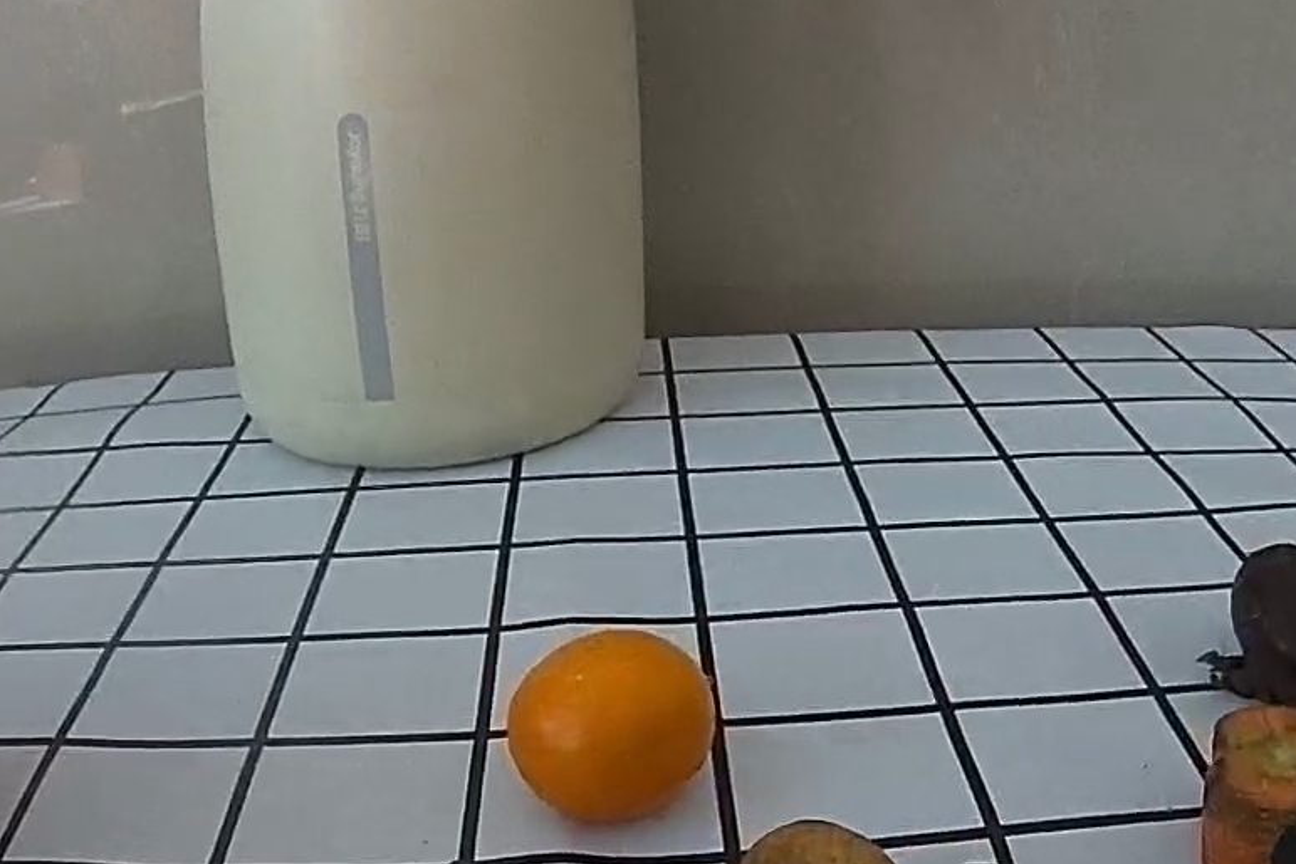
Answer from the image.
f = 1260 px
Counting the orange located at [616, 713] and the tall cream thermos jug, how many lie further left in the image than the tall cream thermos jug: none or one?
none

To bring the tall cream thermos jug into the middle of the view after focusing on the orange located at [616, 713], should I tell the operator to pan right or left?
left

Zoomed in at the bottom of this image and scrolling up, which of the tall cream thermos jug or the orange located at [616, 713] comes into view first?
the orange

